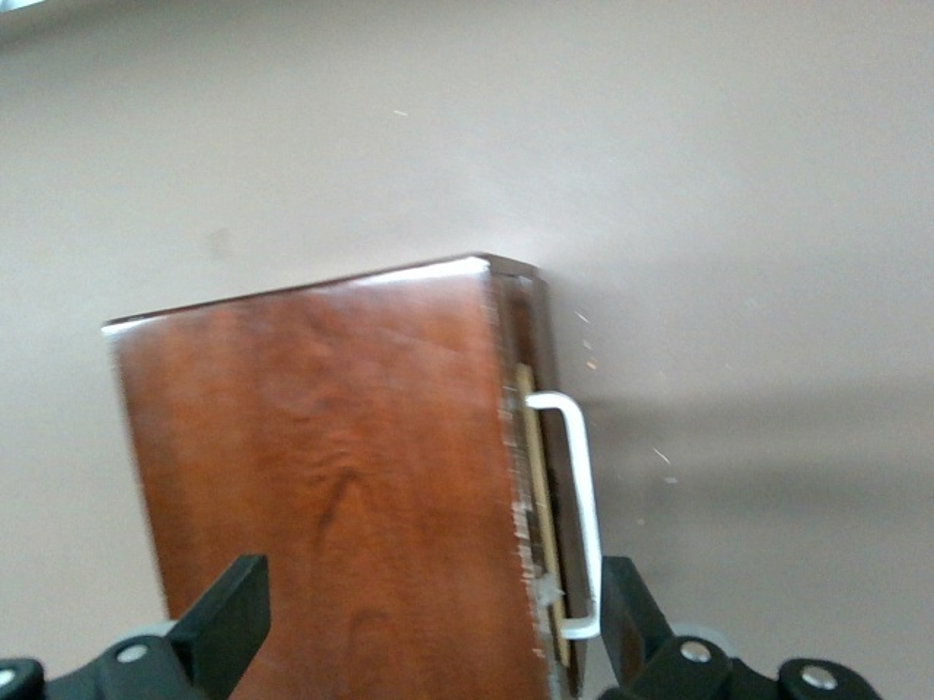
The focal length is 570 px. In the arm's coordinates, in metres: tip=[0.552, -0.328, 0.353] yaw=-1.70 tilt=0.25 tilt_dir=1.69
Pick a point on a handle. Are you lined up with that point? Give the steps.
Handle: pixel (578, 627)
Going straight down, the gripper lands at: (527, 416)
Offset right in the image ≈ 0.030 m
Offset up in the image ≈ -0.150 m
Image right, in the arm's axes = (cos(yaw), sin(yaw)) = (cos(-1.70), sin(-1.70)) = (-0.129, -0.992)
Image up, in the arm's axes = (-sin(yaw), cos(yaw)) = (0.992, -0.129)
Move = offset right × image right + offset up × image up = 0.030 × (-0.129, -0.992) + (-0.150) × (0.992, -0.129) = (-0.153, -0.010) m
New position = tip + move = (0.552, -0.328) + (-0.153, -0.010) = (0.399, -0.338) m
Distance to move = √((-0.153)² + (-0.010)²) = 0.153 m
Lined up (within 0.02 m)? 0.153 ≥ 0.02, so no
